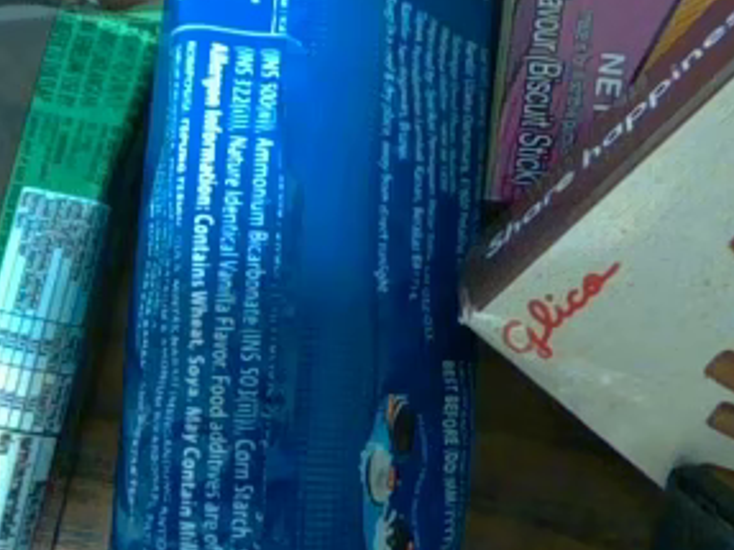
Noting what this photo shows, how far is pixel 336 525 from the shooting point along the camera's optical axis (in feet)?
0.309

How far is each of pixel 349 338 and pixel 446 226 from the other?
0.069ft

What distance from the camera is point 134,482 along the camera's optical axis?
0.097 meters

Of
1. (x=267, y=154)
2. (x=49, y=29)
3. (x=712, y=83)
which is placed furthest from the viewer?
(x=49, y=29)

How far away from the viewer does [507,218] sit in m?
0.098

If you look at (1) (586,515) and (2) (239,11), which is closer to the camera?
(2) (239,11)

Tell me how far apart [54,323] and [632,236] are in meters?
0.076

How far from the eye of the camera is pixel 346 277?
3.86 inches

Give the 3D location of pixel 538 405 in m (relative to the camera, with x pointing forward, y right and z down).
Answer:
(0.136, 0.027, 0.020)

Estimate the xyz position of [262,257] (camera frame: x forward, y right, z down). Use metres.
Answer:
(0.096, -0.012, -0.002)

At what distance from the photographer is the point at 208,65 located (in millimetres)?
98

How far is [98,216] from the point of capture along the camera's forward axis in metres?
0.115

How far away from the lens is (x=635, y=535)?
0.444ft

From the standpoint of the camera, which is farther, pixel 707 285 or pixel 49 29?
pixel 49 29

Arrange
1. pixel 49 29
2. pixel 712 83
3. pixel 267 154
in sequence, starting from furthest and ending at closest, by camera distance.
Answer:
pixel 49 29 > pixel 267 154 > pixel 712 83

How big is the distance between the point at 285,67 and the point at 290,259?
23mm

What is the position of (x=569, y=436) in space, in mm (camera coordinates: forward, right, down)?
(136, 32, 25)

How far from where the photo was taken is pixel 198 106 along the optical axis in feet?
0.321

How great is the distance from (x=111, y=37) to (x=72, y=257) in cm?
3.4

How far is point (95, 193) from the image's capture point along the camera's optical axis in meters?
0.115

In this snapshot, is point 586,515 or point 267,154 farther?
point 586,515

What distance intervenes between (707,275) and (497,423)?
2.37 inches
